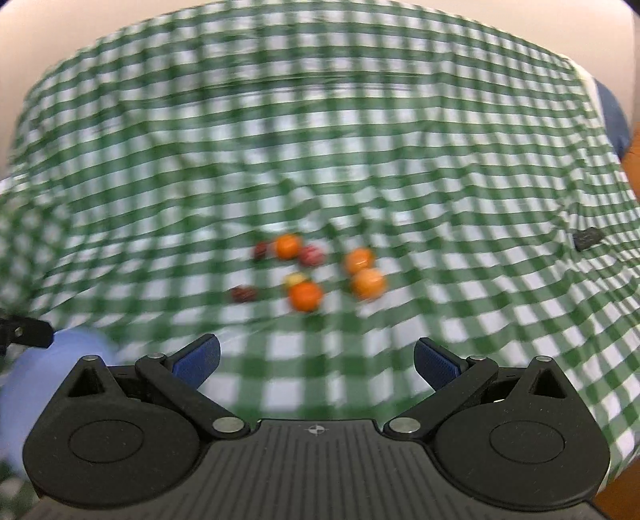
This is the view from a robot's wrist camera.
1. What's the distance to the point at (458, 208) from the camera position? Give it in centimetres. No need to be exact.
47 centimetres
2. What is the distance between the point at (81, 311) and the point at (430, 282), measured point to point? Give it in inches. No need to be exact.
19 inches
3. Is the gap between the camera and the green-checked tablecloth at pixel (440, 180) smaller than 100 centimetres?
yes
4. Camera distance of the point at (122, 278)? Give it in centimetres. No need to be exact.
38 centimetres
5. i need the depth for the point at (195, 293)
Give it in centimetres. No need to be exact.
36 centimetres
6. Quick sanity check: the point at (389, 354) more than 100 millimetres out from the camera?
yes
